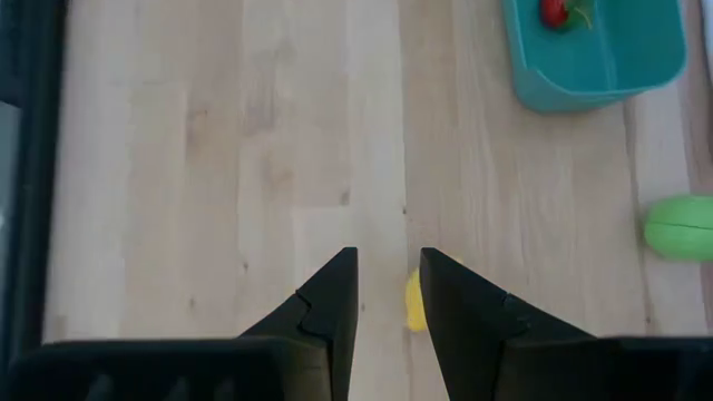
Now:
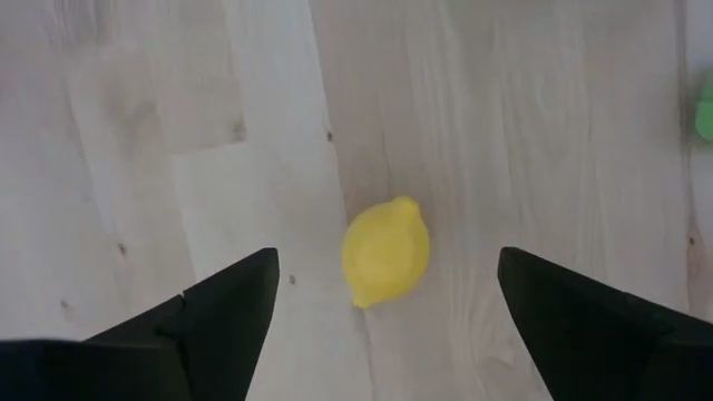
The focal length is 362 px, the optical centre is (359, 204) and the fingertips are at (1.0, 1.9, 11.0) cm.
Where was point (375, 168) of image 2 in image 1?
[431, 236]
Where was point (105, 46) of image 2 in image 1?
[271, 132]
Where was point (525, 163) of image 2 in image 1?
[532, 247]
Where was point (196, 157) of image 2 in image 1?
[313, 211]
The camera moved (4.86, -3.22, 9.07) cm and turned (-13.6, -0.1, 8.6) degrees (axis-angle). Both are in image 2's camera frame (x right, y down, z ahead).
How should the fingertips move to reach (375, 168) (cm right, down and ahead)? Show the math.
In image 1: (431, 236)
Lens distortion: small
With the camera's turn undone = (431, 236) rotated by (13.6, 0.1, -8.6) degrees = (430, 139)
Shift in x = 430 - 375 = 55 px
Pixels from centre = 430 - 359 = 71 px
Depth = (focal length * move right - pixels from centre * move ahead) / shift = (362 * 4.86 - 71 * 9.07) / 55 = (1759.32 - 643.97) / 55 = 1115.35 / 55 = 20.3 cm
Right of the camera = (x - centre x) * depth / focal length = (375 - 359) * 20.3 / 362 = 0.9 cm
Down from the camera = (y - centre y) * depth / focal length = (168 - 204) * 20.3 / 362 = -2.0 cm
Offset = (right, down, depth) - fingertips = (0.9, -2.0, 20.3) - (1.0, 1.9, 11.0) = (-0.1, -3.9, 9.3) cm
Would the fingertips close on that exact spot? no
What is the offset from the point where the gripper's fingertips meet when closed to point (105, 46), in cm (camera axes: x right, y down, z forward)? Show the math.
In image 1: (271, 132)
Lens distortion: small
With the camera's turn undone = (271, 132) rotated by (13.6, 0.1, -8.6) degrees = (248, 52)
Shift in x = 248 - 105 = 143 px
Pixels from centre = 248 - 359 = -111 px
Depth = (focal length * move right - pixels from centre * move ahead) / shift = (362 * 4.86 - (-111) * 9.07) / 143 = (1759.32 - (-1006.77)) / 143 = 2766.09 / 143 = 19.3 cm
Right of the camera ~ -13.7 cm
Down from the camera ~ -8.6 cm
Offset = (right, down, depth) - fingertips = (-13.7, -8.6, 19.3) - (1.0, 1.9, 11.0) = (-14.7, -10.5, 8.3) cm
Would the fingertips close on that exact spot? no
